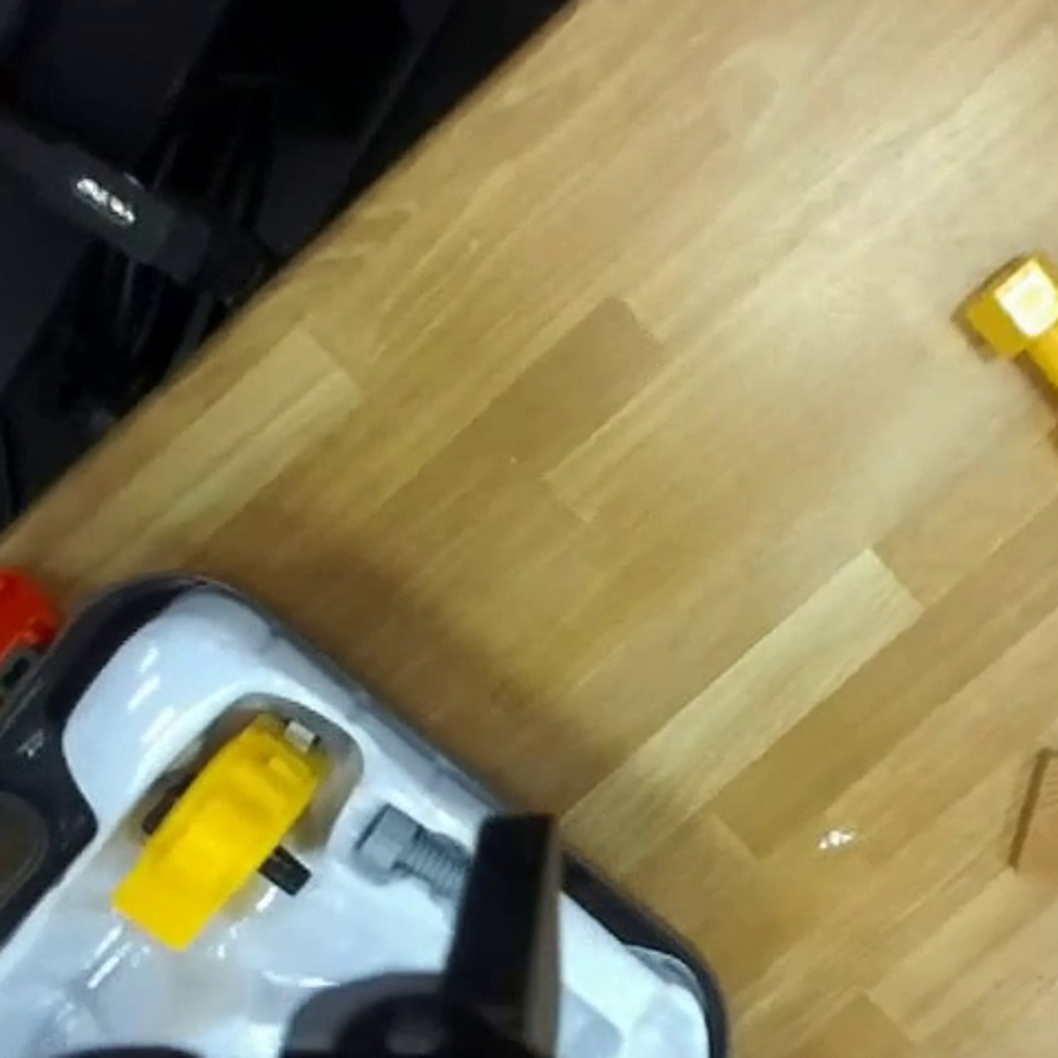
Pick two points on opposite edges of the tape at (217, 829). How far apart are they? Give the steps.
True size: about 6.7 cm
Edge pixels: (143, 931), (314, 746)
Size in the image = sqrt((314 - 143)^2 + (931 - 746)^2) = 252 px
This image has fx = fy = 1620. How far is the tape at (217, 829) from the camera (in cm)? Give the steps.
Distance = focal length * true size / size in the image = 1620 * 6.7 / 252 = 43.1 cm
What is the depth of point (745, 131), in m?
0.464
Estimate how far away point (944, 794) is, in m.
0.507
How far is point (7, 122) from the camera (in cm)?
40.7
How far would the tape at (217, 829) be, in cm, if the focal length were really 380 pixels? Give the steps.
Distance = focal length * true size / size in the image = 380 * 6.7 / 252 = 10.1 cm
